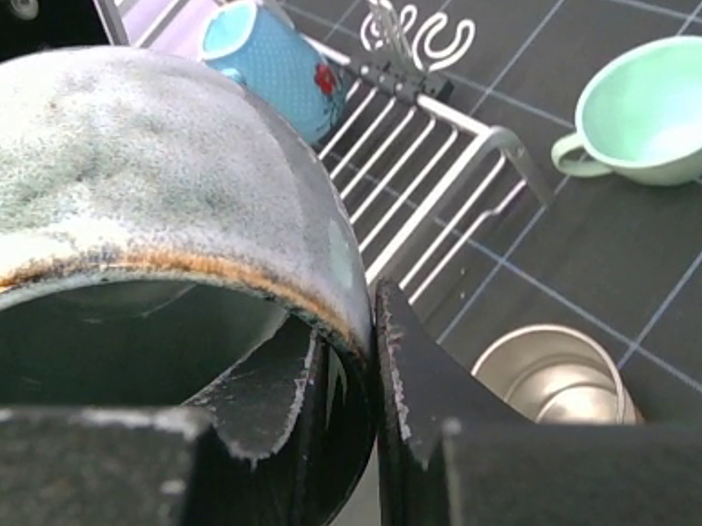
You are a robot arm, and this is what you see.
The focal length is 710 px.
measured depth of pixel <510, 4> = 57.6 cm
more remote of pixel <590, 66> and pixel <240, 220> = Pixel <590, 66>
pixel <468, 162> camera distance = 40.6 cm
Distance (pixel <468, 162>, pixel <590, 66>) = 17.1 cm
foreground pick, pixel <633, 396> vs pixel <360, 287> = Pixel <360, 287>
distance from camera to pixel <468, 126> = 44.5 cm
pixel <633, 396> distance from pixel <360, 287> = 32.4 cm
